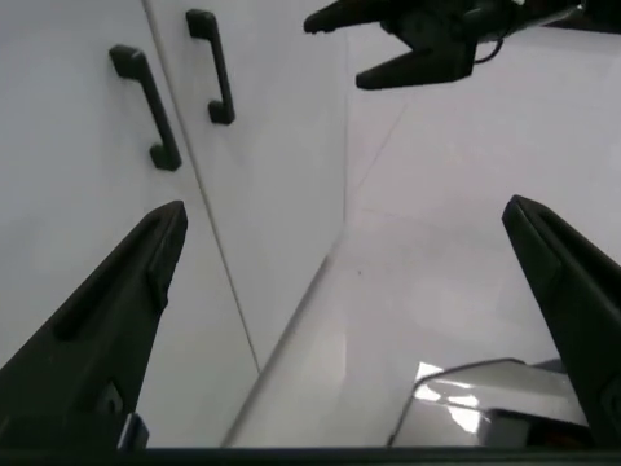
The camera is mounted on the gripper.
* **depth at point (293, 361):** 0.867 metres.
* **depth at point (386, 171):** 1.254 metres.
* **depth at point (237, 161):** 0.507 metres.
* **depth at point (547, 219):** 0.119 metres.
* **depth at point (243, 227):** 0.561 metres.
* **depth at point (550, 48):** 1.737 metres.
